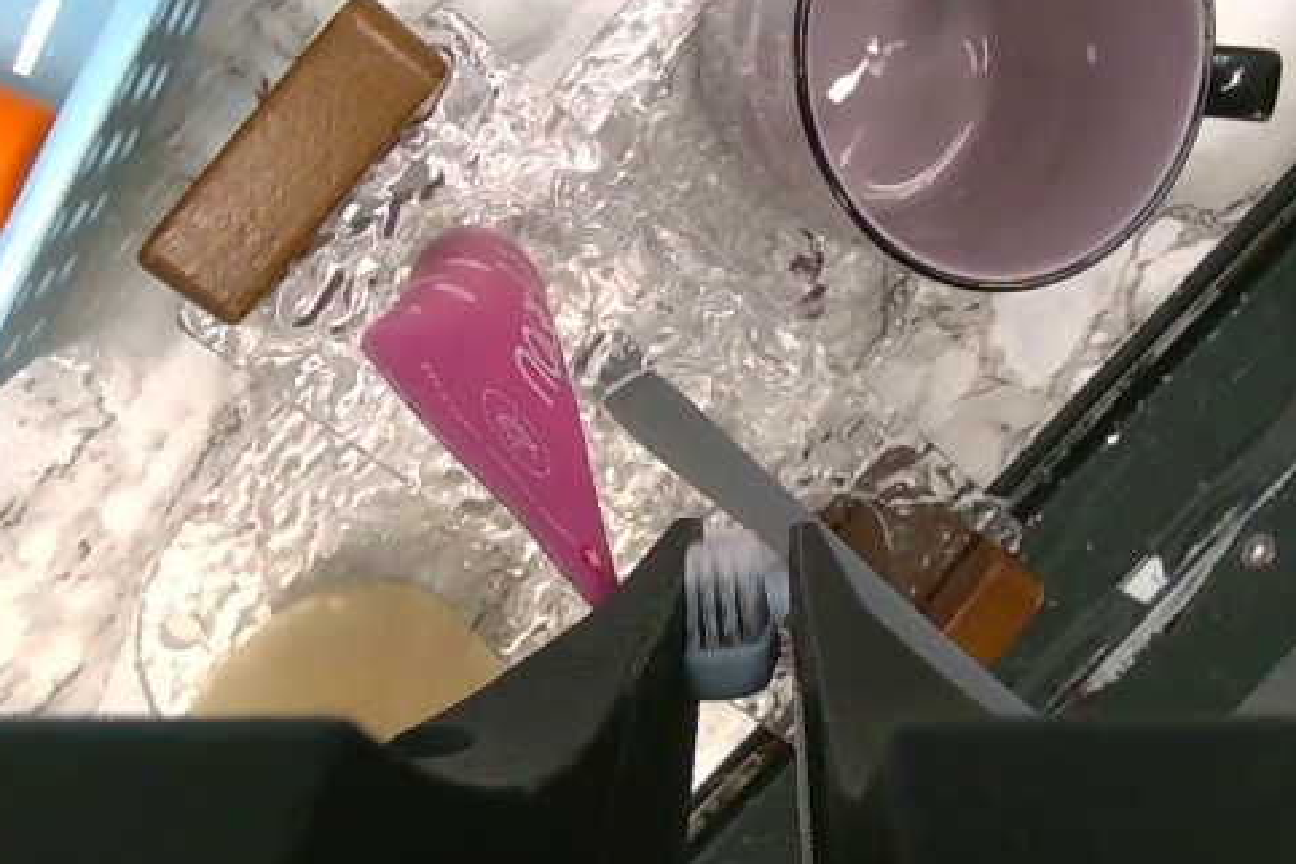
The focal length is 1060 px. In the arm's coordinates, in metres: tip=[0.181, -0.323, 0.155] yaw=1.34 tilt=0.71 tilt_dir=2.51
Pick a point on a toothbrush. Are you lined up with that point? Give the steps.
Toothbrush: pixel (639, 398)
Going straight down, the gripper lands at: (747, 545)
Error right in the picture ≈ -0.001 m
Error up in the picture ≈ 0.005 m
Picture right, in the arm's axes = (cos(yaw), sin(yaw)) = (cos(1.34), sin(1.34)) = (0.229, 0.973)
Picture up, in the arm's axes = (-sin(yaw), cos(yaw)) = (-0.973, 0.229)
Move = error right × picture right + error up × picture up = -0.001 × (0.229, 0.973) + 0.005 × (-0.973, 0.229) = (-0.005, 0.000) m
Goal = tip + move = (0.181, -0.323) + (-0.005, 0.000) = (0.176, -0.323) m
Length of the move = √((-0.005)² + 0.000²) = 0.005 m
Lined up (within 0.02 m)? 0.005 < 0.02, so yes
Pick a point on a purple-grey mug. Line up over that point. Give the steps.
Purple-grey mug: pixel (961, 57)
Going straight down, the gripper lands at: (747, 545)
Error right in the picture ≈ 0.096 m
Error up in the picture ≈ 0.080 m
Picture right, in the arm's axes = (cos(yaw), sin(yaw)) = (cos(1.34), sin(1.34)) = (0.229, 0.973)
Picture up, in the arm's axes = (-sin(yaw), cos(yaw)) = (-0.973, 0.229)
Move = error right × picture right + error up × picture up = 0.096 × (0.229, 0.973) + 0.080 × (-0.973, 0.229) = (-0.056, 0.112) m
Goal = tip + move = (0.181, -0.323) + (-0.056, 0.112) = (0.125, -0.211) m
Length of the move = √((-0.056)² + 0.112²) = 0.125 m
Lined up already (within 0.02 m)? 0.125 ≥ 0.02, so no
